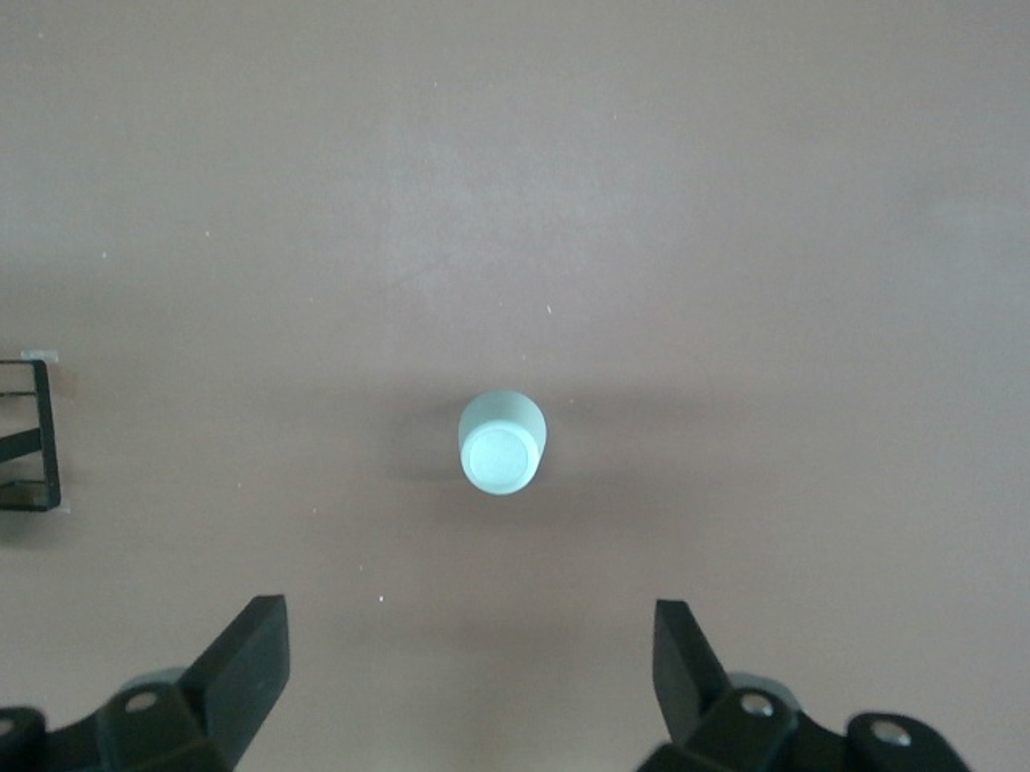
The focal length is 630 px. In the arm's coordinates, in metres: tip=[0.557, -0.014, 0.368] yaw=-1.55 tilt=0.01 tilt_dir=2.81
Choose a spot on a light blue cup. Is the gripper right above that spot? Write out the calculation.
Light blue cup: at (502, 427)
Going straight down, the gripper lands at: (502, 418)
Gap right in the image ≈ 0.001 m
Gap up in the image ≈ -0.005 m
Image right, in the arm's axes = (cos(yaw), sin(yaw)) = (cos(-1.55), sin(-1.55)) = (0.021, -1.000)
Image up, in the arm's axes = (-sin(yaw), cos(yaw)) = (1.000, 0.021)
Move = gap right * image right + gap up * image up = 0.001 * (0.021, -1.000) + (-0.005) * (1.000, 0.021) = (-0.005, -0.001) m
New position = tip + move = (0.557, -0.014) + (-0.005, -0.001) = (0.552, -0.015) m
Length of the move = sqrt((-0.005)^2 + (-0.001)^2) = 0.005 m
Lined up (within 0.02 m)? 0.005 < 0.02, so yes
